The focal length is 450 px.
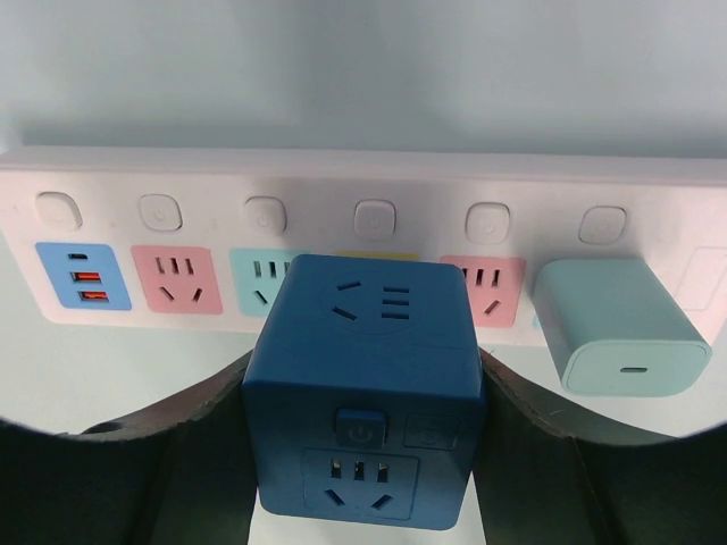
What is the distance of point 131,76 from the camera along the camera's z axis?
167 millimetres

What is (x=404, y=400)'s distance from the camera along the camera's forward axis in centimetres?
10.1

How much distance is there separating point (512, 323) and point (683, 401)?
15.6 cm

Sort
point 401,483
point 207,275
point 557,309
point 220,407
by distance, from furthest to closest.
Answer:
point 207,275
point 557,309
point 401,483
point 220,407

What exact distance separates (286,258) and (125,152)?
0.08 m

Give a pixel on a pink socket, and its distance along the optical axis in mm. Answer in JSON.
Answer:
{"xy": [489, 284], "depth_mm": 175}

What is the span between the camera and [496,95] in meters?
0.16

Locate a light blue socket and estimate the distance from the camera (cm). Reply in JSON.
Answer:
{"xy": [259, 278], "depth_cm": 18.1}

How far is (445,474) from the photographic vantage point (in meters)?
0.11

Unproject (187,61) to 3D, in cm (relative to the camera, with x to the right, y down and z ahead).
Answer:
(-6.7, -8.0, 16.3)

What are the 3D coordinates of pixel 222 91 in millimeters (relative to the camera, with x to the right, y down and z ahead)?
(-56, -71, 168)

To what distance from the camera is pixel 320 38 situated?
157mm

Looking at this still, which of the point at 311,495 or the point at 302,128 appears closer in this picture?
the point at 311,495

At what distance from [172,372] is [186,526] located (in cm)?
21.9

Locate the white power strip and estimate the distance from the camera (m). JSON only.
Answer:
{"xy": [375, 182], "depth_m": 0.157}

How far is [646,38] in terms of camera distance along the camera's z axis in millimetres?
151

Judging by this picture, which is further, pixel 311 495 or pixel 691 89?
pixel 691 89

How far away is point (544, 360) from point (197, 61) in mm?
221

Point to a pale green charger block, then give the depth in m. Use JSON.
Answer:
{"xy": [619, 329], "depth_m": 0.136}

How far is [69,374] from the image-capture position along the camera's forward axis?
0.929 ft

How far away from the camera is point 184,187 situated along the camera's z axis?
16.2 centimetres
